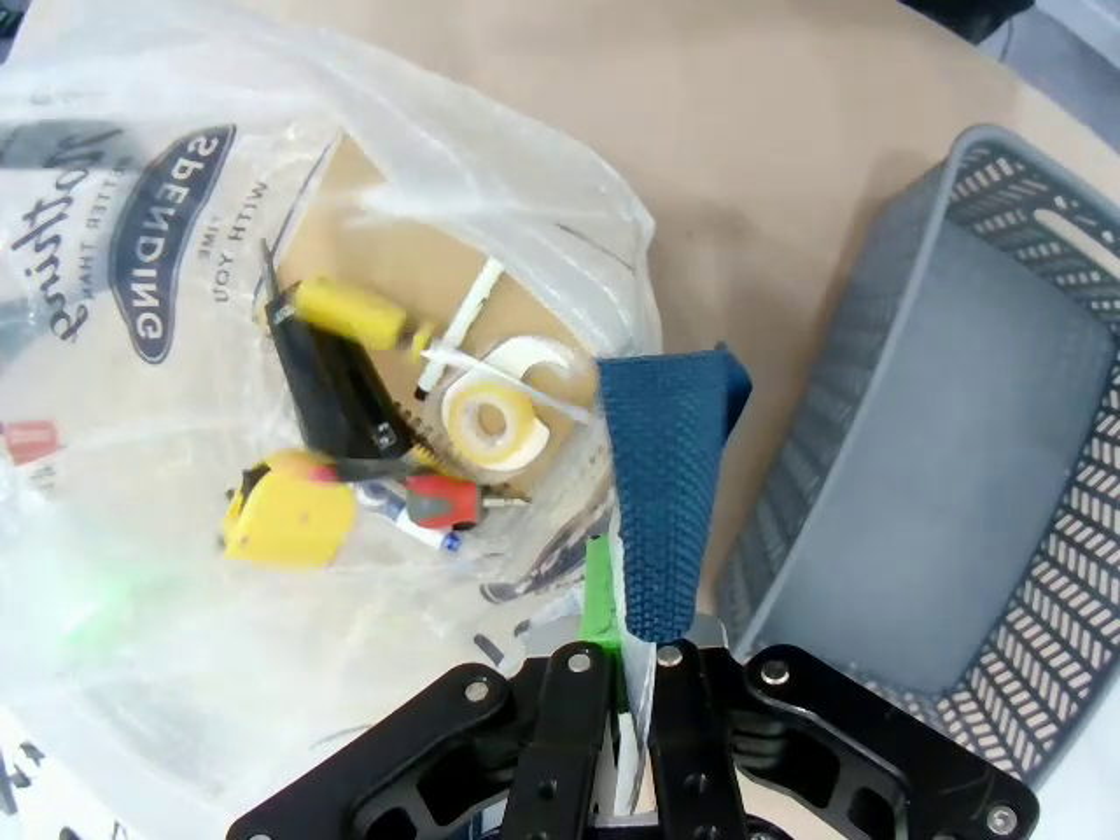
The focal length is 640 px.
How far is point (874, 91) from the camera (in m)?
0.311
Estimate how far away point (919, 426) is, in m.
0.344
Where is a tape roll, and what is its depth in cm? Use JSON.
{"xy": [483, 447], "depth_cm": 34.2}
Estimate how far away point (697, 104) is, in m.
0.329
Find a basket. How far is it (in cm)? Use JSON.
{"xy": [928, 543], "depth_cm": 35.6}
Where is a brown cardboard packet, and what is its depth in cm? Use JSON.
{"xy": [413, 263], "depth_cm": 34.9}
